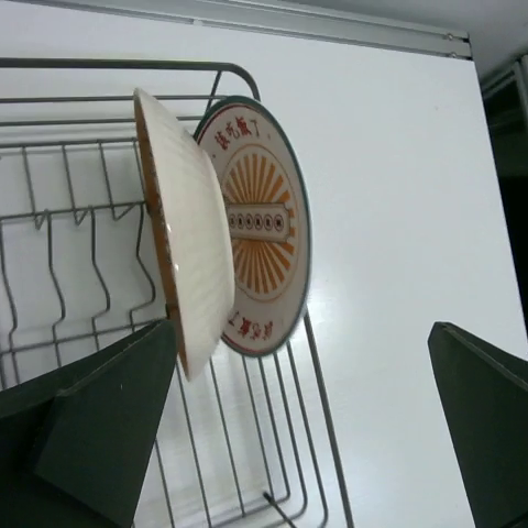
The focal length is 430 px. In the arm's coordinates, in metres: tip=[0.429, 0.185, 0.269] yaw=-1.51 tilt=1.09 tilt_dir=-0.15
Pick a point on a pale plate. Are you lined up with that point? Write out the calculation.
Pale plate: at (183, 191)
Going straight down, the gripper lands at: (220, 342)
Error right in the picture ≈ -0.033 m
Error up in the picture ≈ 0.076 m
Picture right, in the arm's axes = (cos(yaw), sin(yaw)) = (cos(-1.51), sin(-1.51)) = (0.061, -0.998)
Picture up, in the arm's axes = (-sin(yaw), cos(yaw)) = (0.998, 0.061)
Move = error right × picture right + error up × picture up = -0.033 × (0.061, -0.998) + 0.076 × (0.998, 0.061) = (0.074, 0.038) m
Target = tip + move = (0.429, 0.185) + (0.074, 0.038) = (0.503, 0.223) m
Distance to move = √(0.074² + 0.038²) = 0.083 m
Lined up (within 0.02 m)? 0.083 ≥ 0.02, so no
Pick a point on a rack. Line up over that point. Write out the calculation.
Rack: at (53, 274)
Going straight down, the gripper lands at: (220, 342)
Error right in the picture ≈ -0.119 m
Error up in the picture ≈ 0.061 m
Picture right, in the arm's axes = (cos(yaw), sin(yaw)) = (cos(-1.51), sin(-1.51)) = (0.061, -0.998)
Picture up, in the arm's axes = (-sin(yaw), cos(yaw)) = (0.998, 0.061)
Move = error right × picture right + error up × picture up = -0.119 × (0.061, -0.998) + 0.061 × (0.998, 0.061) = (0.054, 0.122) m
Target = tip + move = (0.429, 0.185) + (0.054, 0.122) = (0.483, 0.307) m
Distance to move = √(0.054² + 0.122²) = 0.133 m
Lined up to begin with (within 0.02 m)? 0.133 ≥ 0.02, so no
